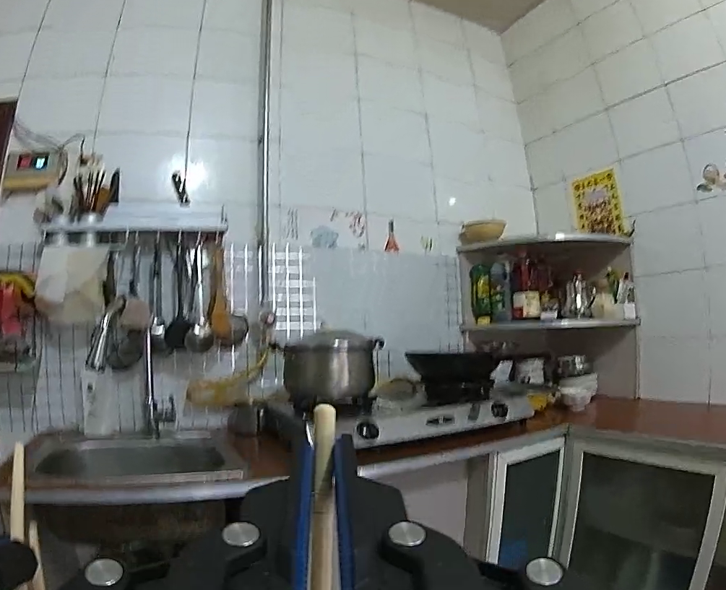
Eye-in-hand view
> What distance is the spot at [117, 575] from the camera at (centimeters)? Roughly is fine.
6
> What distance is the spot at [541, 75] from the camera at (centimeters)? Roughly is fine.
198
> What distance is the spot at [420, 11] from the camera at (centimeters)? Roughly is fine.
196
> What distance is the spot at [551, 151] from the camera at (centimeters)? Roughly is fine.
198
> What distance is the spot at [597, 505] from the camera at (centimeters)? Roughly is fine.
110
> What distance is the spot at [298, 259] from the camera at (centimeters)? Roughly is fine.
151
